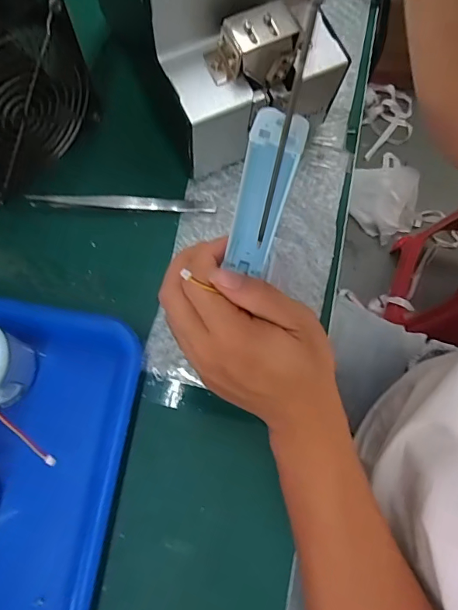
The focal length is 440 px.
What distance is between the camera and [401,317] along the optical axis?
969 millimetres

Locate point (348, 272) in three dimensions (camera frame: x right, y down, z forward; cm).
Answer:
(30.9, -8.5, 114.3)

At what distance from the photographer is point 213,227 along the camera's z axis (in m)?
0.353

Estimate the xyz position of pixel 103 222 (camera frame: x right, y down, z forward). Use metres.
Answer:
(-0.099, -0.065, 0.351)

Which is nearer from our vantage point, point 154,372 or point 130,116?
point 154,372

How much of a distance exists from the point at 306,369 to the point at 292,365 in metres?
0.010

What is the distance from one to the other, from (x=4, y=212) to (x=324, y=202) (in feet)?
0.840

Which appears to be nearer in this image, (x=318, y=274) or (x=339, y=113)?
(x=318, y=274)

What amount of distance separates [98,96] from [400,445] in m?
0.363

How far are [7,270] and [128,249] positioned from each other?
9.3cm

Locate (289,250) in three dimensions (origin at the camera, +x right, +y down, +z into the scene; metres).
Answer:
(0.048, -0.044, 0.353)

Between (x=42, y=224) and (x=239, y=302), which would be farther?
(x=42, y=224)

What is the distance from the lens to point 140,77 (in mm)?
360

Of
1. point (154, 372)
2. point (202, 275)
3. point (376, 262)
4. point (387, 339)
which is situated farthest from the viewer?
point (376, 262)

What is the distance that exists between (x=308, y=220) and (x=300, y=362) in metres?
0.140

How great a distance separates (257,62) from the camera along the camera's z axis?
0.283 metres

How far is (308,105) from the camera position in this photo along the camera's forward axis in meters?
0.344

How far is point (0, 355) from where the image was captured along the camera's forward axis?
27.2 cm

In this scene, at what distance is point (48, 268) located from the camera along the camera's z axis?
344 mm

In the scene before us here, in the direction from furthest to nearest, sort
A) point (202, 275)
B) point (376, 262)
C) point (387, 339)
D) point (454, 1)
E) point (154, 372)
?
point (376, 262)
point (387, 339)
point (154, 372)
point (202, 275)
point (454, 1)

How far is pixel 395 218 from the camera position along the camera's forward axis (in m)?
1.138

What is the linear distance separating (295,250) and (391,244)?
0.866m

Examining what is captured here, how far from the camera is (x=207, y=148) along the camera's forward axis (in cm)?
37.1
